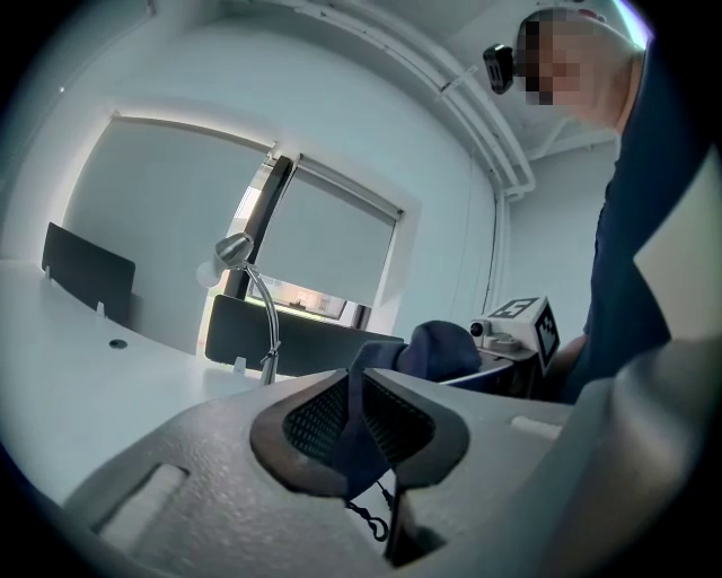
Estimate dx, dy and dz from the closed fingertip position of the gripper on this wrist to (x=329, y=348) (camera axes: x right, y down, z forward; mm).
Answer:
(-123, 186, 523)

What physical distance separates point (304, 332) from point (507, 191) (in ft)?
8.047

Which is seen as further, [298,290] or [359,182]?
[298,290]

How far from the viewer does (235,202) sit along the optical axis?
24.80 inches

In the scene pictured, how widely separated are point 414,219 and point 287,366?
100.4 centimetres

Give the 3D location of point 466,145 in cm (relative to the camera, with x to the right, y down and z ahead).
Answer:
(106.3, -141.0, 123.8)

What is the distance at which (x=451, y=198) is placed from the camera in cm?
110.5

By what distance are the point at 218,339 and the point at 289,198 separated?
73.8 centimetres

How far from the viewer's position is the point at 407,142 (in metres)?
0.901

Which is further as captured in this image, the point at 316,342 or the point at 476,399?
the point at 316,342

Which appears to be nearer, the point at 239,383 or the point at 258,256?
the point at 239,383

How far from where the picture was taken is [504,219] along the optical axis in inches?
58.20

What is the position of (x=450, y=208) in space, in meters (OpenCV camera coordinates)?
(0.664, -0.571, 1.094)

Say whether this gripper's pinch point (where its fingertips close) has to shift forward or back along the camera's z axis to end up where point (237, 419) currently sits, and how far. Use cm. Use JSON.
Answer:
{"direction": "back", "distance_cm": 6.2}

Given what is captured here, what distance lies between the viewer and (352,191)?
91.7cm

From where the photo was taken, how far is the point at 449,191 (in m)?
1.091

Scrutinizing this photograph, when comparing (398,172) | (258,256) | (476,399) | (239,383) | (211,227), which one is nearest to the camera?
(476,399)

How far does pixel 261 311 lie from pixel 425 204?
3.430ft

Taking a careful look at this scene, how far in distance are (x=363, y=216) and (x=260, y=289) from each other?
2.867 ft

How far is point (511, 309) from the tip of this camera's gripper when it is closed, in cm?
20.1

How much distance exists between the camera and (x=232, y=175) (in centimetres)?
61.0

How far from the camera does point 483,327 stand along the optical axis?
0.183 m

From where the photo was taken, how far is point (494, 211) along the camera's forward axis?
4.958ft

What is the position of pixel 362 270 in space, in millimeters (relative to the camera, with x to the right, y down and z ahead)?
(19, -98, 1028)

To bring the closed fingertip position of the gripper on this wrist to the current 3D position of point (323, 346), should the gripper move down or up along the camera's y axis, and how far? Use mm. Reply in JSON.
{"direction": "down", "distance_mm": 173}

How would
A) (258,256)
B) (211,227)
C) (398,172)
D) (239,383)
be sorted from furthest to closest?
(398,172) > (258,256) > (211,227) > (239,383)

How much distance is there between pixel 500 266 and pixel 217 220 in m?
2.156
